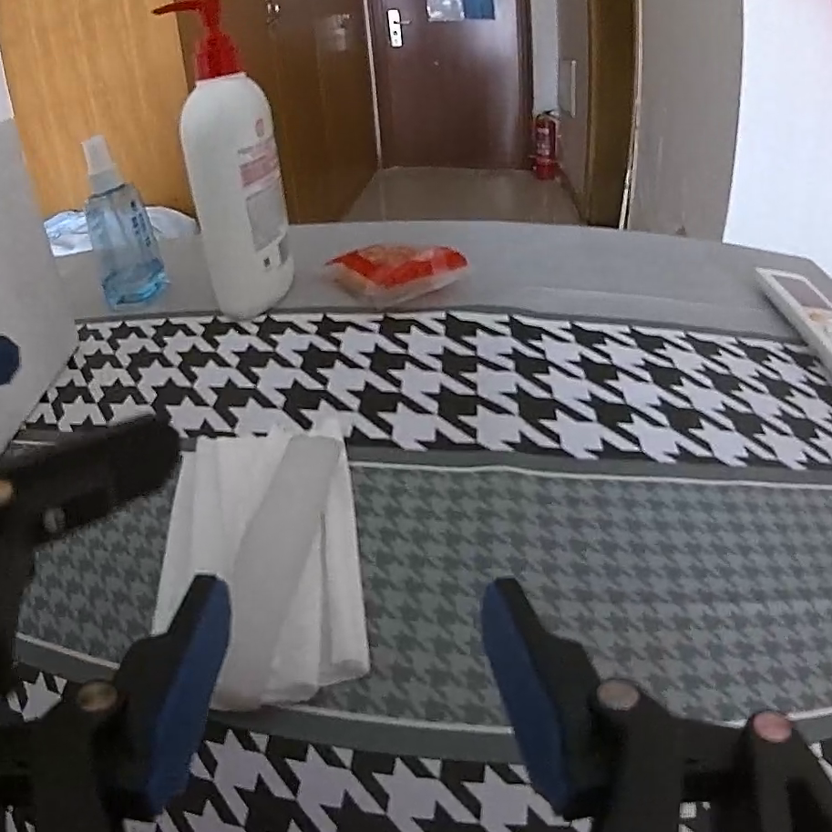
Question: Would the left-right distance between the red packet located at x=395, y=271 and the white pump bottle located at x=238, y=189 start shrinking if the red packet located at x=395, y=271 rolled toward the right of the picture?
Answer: No

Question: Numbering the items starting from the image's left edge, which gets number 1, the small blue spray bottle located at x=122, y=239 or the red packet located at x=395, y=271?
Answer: The small blue spray bottle

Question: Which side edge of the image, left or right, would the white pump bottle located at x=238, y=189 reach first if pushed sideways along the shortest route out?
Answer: Left

